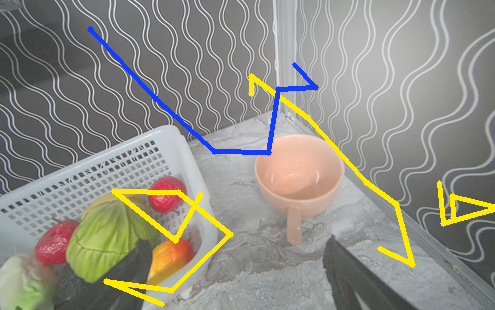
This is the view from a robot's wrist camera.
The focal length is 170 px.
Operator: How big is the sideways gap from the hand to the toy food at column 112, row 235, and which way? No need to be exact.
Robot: Left: 15 cm.
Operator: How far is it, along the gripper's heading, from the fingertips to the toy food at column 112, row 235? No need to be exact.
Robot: 8 cm.
